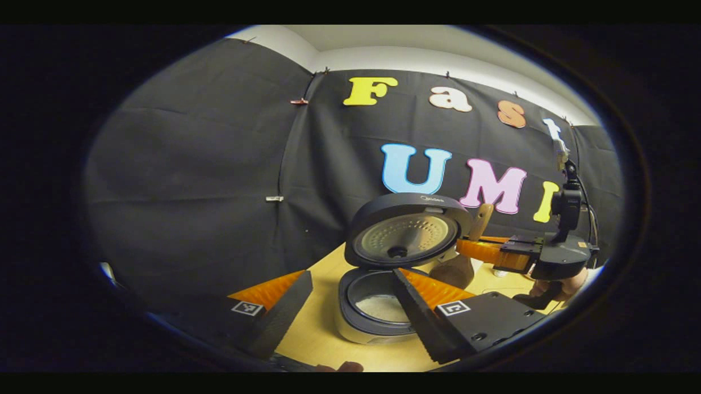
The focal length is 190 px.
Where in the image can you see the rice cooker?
[374, 311]

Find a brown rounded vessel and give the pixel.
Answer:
(453, 271)

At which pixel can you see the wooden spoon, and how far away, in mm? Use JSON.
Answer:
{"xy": [480, 220], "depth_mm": 344}

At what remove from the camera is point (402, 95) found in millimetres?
779

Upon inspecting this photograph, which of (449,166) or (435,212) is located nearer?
(435,212)

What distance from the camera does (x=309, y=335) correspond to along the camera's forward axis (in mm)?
282

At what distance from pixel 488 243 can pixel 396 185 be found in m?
0.604

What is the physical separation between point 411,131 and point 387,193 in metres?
0.369

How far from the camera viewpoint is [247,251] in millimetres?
877

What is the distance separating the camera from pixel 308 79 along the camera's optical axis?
907 mm

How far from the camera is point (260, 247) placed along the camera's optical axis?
0.960 m

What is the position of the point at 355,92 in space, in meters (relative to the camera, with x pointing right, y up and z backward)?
(0.028, 0.652, -0.843)

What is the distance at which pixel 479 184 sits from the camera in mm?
711

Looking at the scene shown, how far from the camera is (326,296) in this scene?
44.1 cm

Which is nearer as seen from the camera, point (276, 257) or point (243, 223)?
point (243, 223)

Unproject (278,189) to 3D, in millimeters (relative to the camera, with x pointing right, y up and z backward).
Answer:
(-422, 52, -1004)

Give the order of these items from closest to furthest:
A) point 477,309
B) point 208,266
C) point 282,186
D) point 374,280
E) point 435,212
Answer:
point 477,309
point 435,212
point 374,280
point 208,266
point 282,186

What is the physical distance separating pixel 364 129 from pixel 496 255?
2.712 ft

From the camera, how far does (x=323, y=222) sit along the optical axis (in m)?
1.006

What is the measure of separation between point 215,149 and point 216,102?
0.243m
